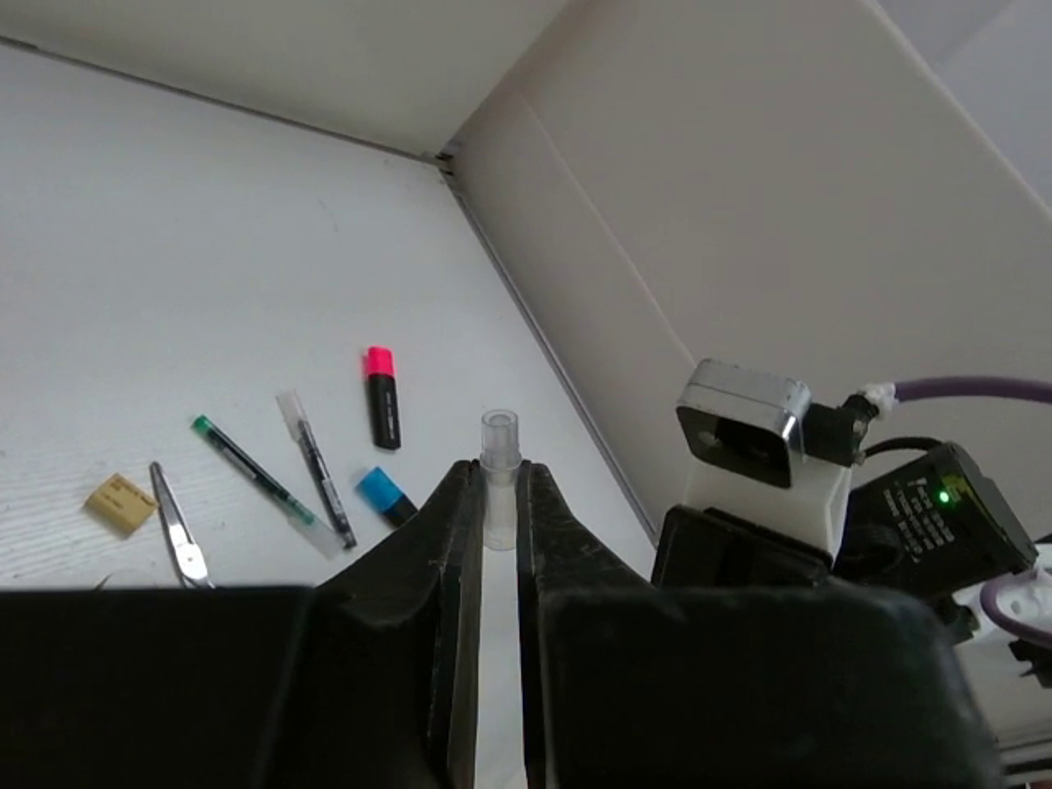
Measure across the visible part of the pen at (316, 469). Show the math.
Actual size ~ 14.2 cm
Endpoints: (284, 392), (349, 548)
Apparent size = sqrt((349 - 284)**2 + (548 - 392)**2) = 169 px
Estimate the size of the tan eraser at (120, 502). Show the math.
Actual size ~ 3.2 cm
Endpoints: (99, 486), (143, 521)
Apparent size = sqrt((143 - 99)**2 + (521 - 486)**2) = 56 px
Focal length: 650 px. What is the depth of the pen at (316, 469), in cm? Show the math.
Depth = focal length * actual size / apparent size = 650 * 14.2 / 169 = 54.6 cm
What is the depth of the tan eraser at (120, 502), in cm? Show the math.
Depth = focal length * actual size / apparent size = 650 * 3.2 / 56 = 37.1 cm
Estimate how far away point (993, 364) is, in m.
0.663
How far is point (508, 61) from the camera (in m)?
0.859
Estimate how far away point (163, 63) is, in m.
0.625
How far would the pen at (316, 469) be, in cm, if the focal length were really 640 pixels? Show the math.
Depth = focal length * actual size / apparent size = 640 * 14.2 / 169 = 53.8 cm
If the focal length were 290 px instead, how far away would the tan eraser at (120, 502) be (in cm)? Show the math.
Depth = focal length * actual size / apparent size = 290 * 3.2 / 56 = 16.6 cm
